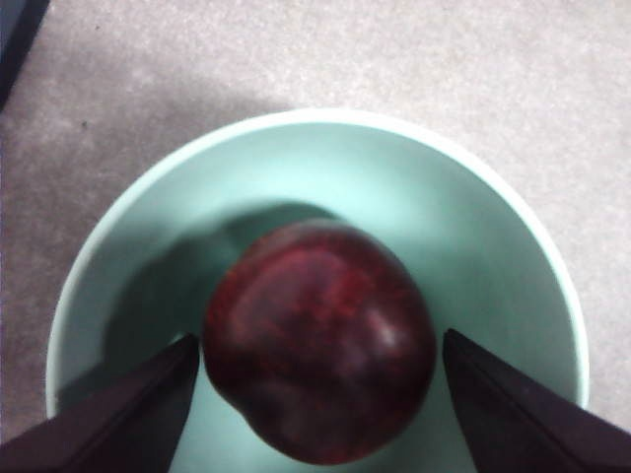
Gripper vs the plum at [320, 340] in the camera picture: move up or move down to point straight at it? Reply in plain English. Shift up.
